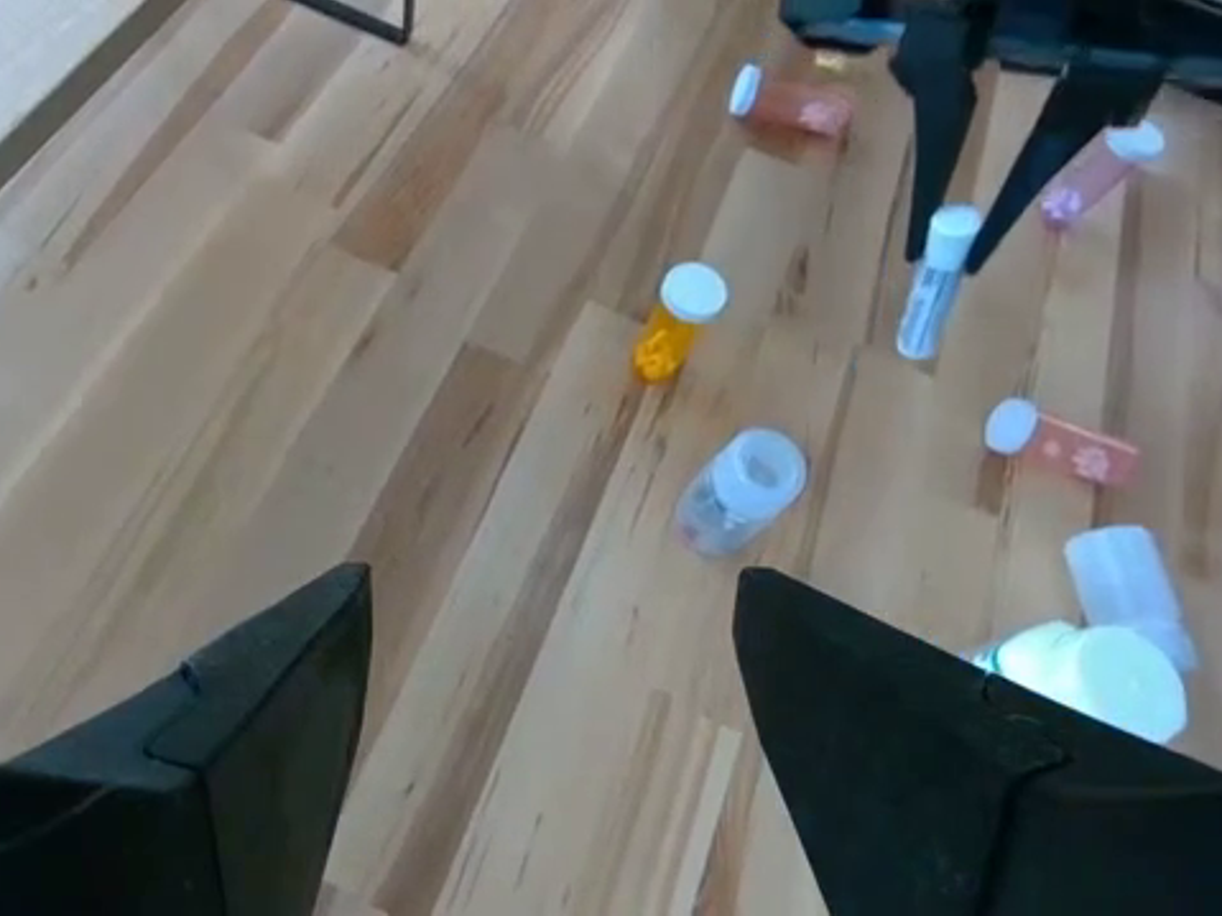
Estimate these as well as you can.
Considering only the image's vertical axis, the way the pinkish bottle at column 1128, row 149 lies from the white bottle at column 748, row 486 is up.
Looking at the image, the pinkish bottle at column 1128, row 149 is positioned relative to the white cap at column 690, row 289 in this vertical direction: up.
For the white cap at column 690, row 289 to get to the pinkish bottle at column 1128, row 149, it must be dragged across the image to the right.
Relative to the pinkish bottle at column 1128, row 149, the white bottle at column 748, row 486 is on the left in the image.
